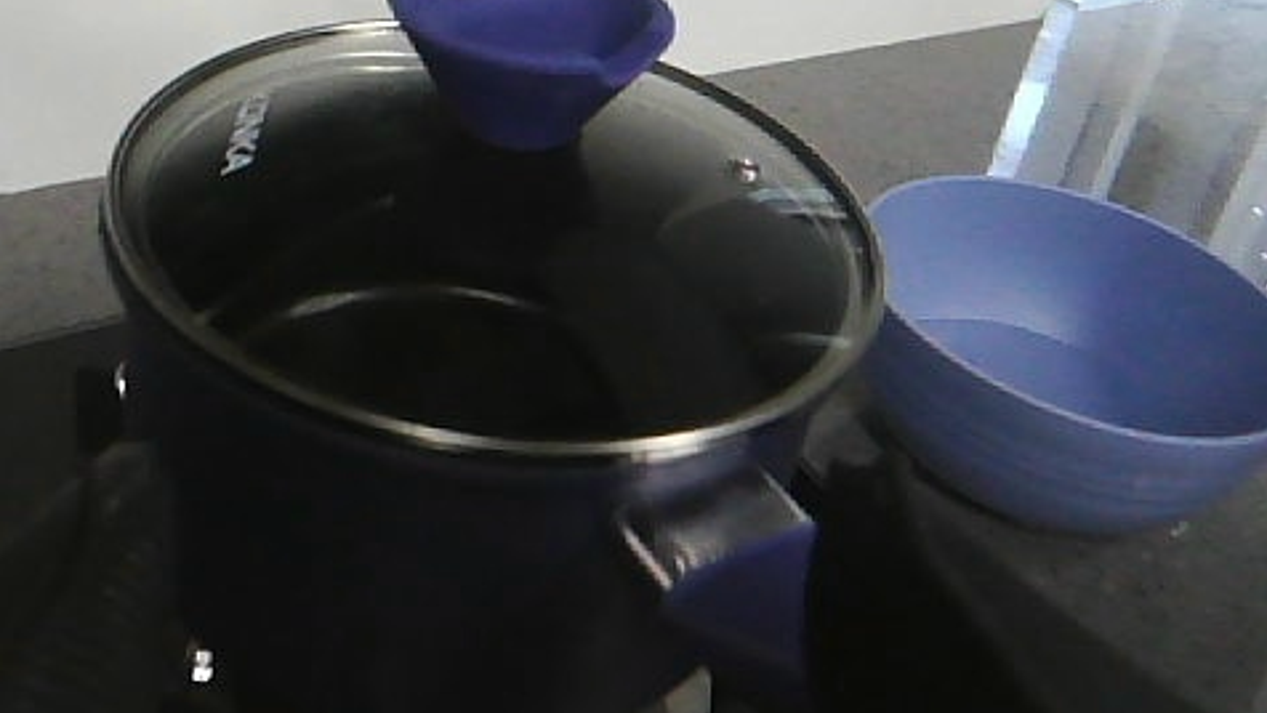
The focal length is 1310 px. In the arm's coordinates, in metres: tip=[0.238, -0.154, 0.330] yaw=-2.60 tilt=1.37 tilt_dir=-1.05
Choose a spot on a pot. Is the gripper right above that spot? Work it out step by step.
Pot: pixel (427, 517)
Going straight down, the gripper lands: below the image
Error right in the image ≈ -0.001 m
Error up in the image ≈ 0.081 m
Image right, in the arm's axes = (cos(yaw), sin(yaw)) = (cos(-2.60), sin(-2.60)) = (-0.857, -0.516)
Image up, in the arm's axes = (-sin(yaw), cos(yaw)) = (0.516, -0.857)
Move = error right × image right + error up × image up = -0.001 × (-0.857, -0.516) + 0.081 × (0.516, -0.857) = (0.043, -0.069) m
New position = tip + move = (0.238, -0.154) + (0.043, -0.069) = (0.281, -0.223) m
Length of the move = √(0.043² + (-0.069)²) = 0.081 m
Lined up (within 0.02 m)? 0.081 ≥ 0.02, so no
